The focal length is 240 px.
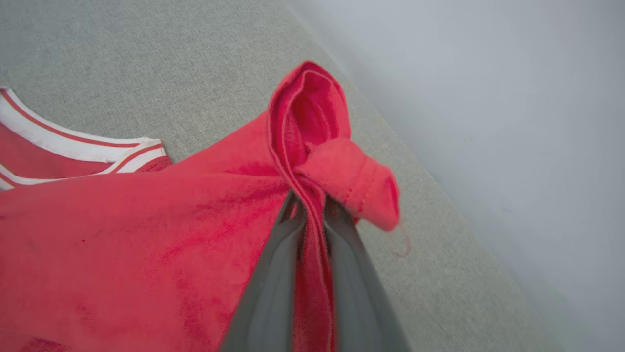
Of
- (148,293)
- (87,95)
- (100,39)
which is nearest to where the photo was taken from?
(148,293)

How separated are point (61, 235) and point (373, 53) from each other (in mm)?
460

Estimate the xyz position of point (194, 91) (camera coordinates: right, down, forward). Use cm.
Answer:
(-10.9, -7.7, 22.3)

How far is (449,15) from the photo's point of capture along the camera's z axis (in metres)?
0.295

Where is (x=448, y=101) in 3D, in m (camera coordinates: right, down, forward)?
(0.210, -0.108, 0.356)

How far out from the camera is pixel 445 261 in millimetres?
222

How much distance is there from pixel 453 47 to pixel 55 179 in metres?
0.441

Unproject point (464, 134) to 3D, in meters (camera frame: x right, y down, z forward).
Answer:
(0.238, -0.060, 0.363)

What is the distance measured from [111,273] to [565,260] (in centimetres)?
54.4

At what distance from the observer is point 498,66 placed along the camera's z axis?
0.924ft

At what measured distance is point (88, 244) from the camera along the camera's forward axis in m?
0.151

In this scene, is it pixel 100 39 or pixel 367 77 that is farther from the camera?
pixel 367 77

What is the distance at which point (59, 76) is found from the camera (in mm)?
201

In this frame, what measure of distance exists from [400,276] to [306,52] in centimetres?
26.2

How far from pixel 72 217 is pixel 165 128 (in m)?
0.092

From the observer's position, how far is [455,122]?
36.5 centimetres

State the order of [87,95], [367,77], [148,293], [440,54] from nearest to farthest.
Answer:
[148,293]
[87,95]
[440,54]
[367,77]

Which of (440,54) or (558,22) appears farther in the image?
(440,54)

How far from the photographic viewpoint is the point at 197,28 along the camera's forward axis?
0.254 metres

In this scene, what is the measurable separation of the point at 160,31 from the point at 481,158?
1.489 feet

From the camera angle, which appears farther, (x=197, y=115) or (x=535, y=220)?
(x=535, y=220)

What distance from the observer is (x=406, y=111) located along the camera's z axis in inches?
16.82

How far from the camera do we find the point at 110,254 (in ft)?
0.500
